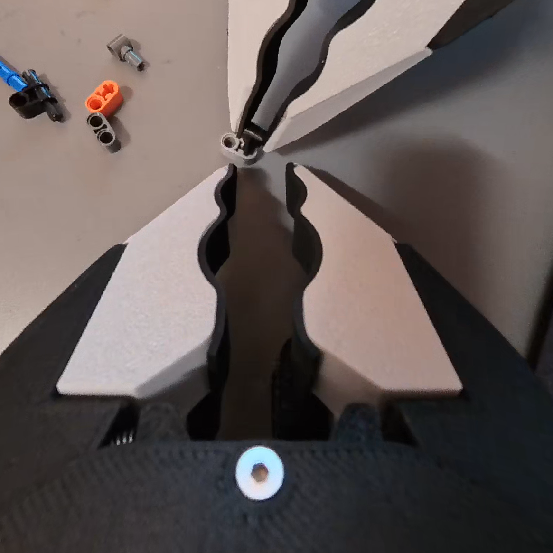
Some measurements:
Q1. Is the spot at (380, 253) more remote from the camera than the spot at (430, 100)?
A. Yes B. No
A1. B. No

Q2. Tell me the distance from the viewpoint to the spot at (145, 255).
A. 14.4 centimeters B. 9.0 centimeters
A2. B. 9.0 centimeters

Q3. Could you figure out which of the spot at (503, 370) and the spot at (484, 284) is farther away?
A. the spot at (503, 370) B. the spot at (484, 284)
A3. B. the spot at (484, 284)

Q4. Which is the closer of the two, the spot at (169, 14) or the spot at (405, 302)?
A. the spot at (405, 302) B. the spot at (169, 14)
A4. A. the spot at (405, 302)

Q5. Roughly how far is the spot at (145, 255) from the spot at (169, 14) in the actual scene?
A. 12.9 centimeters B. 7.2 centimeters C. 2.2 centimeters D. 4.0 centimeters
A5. A. 12.9 centimeters

